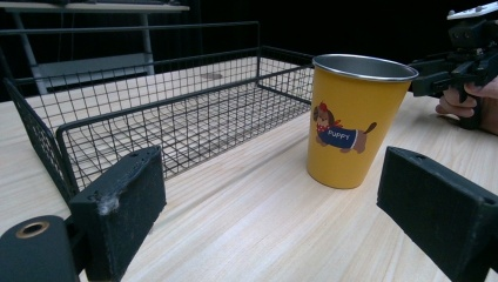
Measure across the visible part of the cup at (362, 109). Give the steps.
Physical span ~ 12.7 cm
Edge pixels: (358, 185), (366, 57)
Apparent span = sqrt((366 - 358)**2 + (185 - 57)**2) = 128 px
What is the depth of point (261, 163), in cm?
27.8
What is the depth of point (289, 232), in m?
0.199
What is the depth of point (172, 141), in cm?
30.8
